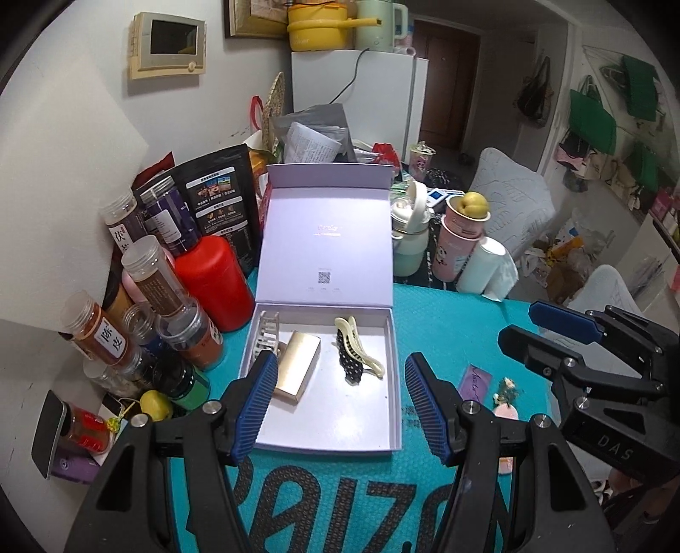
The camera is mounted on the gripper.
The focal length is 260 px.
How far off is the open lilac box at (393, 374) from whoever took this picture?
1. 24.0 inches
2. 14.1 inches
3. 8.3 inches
2
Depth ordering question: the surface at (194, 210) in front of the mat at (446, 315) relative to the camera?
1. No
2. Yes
2
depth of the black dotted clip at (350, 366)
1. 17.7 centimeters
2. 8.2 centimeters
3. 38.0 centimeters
3
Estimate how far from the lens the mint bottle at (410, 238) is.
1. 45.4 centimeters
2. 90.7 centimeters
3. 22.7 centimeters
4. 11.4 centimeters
1
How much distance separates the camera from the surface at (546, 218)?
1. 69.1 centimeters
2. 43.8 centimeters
2
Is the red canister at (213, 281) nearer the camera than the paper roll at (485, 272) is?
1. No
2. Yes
2
